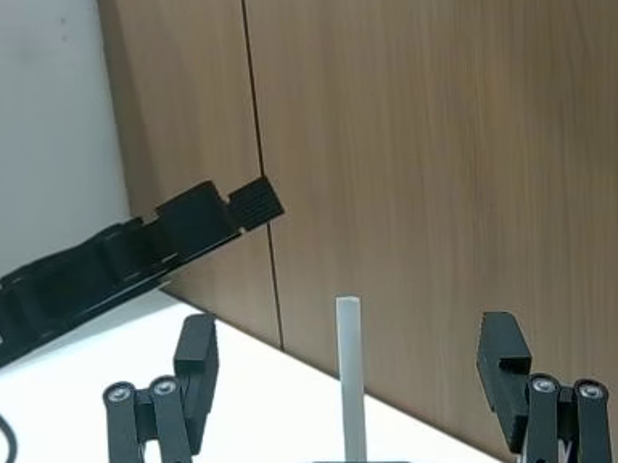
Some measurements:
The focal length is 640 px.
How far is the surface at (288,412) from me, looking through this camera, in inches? 22.2 in
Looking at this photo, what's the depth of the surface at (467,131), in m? 0.426 m
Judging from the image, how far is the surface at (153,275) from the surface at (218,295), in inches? 20.4 in
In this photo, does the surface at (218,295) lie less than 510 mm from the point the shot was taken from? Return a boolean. false
